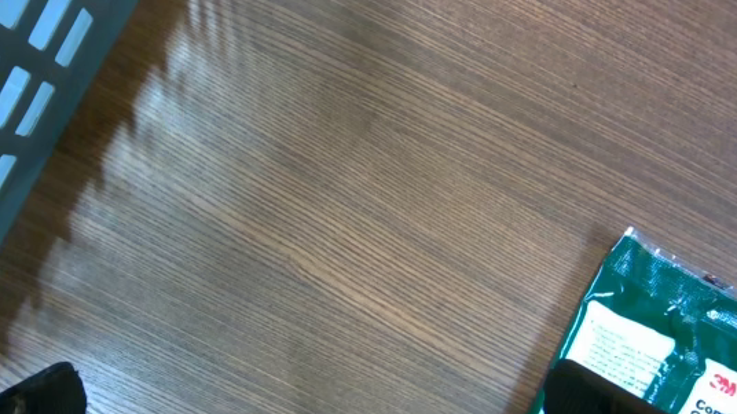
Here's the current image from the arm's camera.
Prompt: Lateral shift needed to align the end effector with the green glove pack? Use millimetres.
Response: Right by 195mm.

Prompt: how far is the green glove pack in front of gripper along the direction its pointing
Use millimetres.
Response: Approximately 128mm.

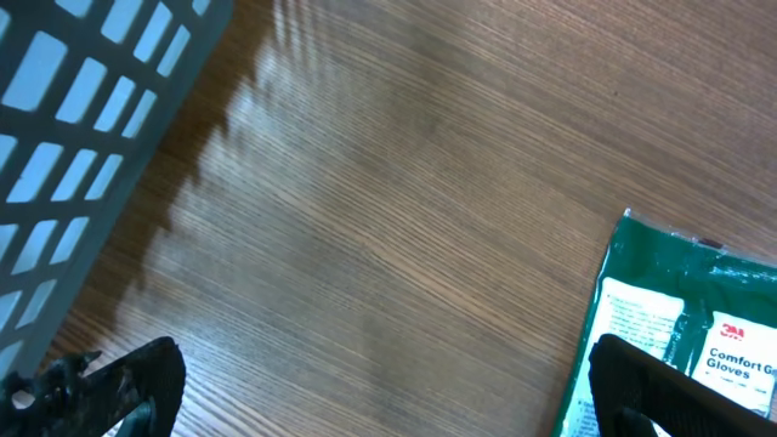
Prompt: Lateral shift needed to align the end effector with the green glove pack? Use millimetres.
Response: Right by 189mm.

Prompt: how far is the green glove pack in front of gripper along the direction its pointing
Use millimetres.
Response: Approximately 132mm.

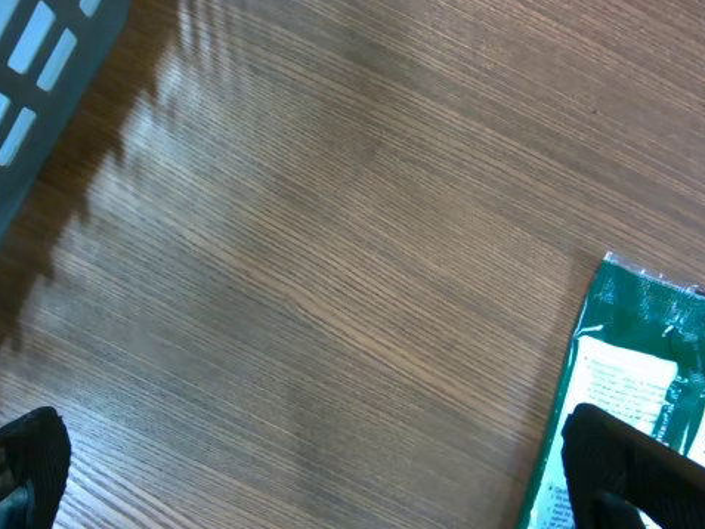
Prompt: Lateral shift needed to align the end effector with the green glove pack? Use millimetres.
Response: Right by 189mm.

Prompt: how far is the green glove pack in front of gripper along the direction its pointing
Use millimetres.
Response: Approximately 132mm.

